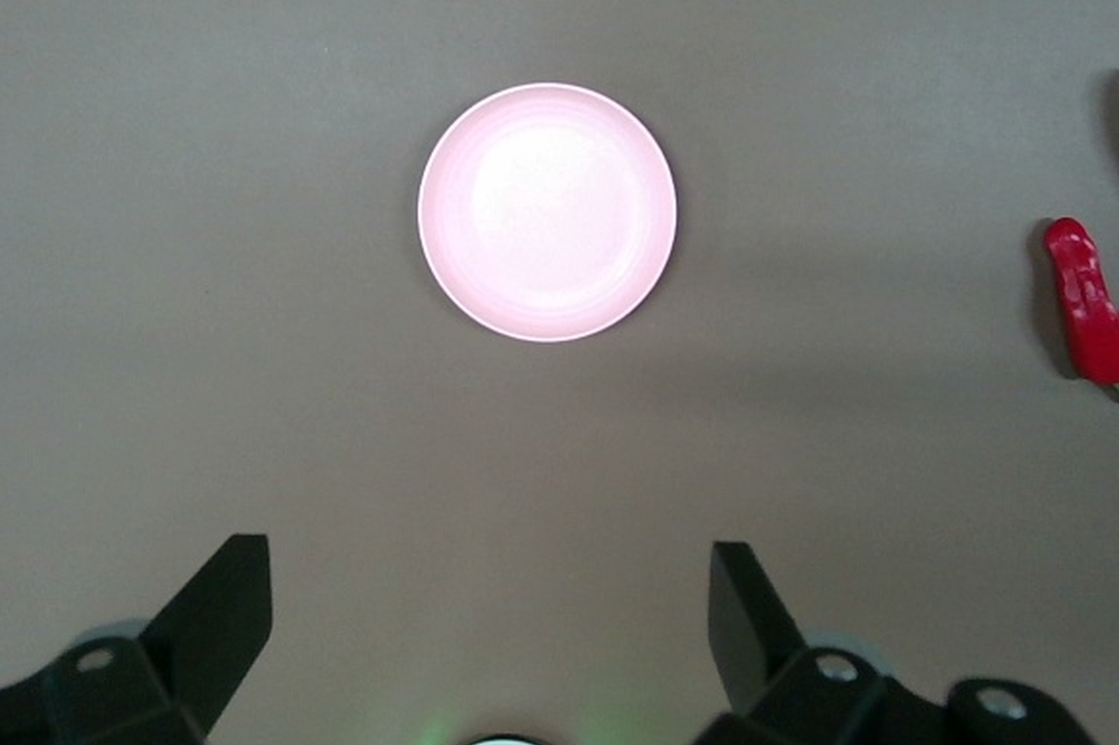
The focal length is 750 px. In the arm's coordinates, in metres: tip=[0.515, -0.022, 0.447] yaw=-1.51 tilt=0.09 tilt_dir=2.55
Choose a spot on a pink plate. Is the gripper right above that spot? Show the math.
Pink plate: pixel (547, 212)
Spot straight below the gripper: (554, 293)
Offset right in the picture ≈ -0.003 m
Offset up in the picture ≈ 0.064 m
Picture right, in the arm's axes = (cos(yaw), sin(yaw)) = (cos(-1.51), sin(-1.51)) = (0.061, -0.998)
Picture up, in the arm's axes = (-sin(yaw), cos(yaw)) = (0.998, 0.061)
Move = offset right · picture right + offset up · picture up = -0.003 · (0.061, -0.998) + 0.064 · (0.998, 0.061) = (0.064, 0.007) m
Target = tip + move = (0.515, -0.022) + (0.064, 0.007) = (0.579, -0.015) m
Distance to move = √(0.064² + 0.007²) = 0.064 m
Lined up (within 0.02 m)? 0.064 ≥ 0.02, so no
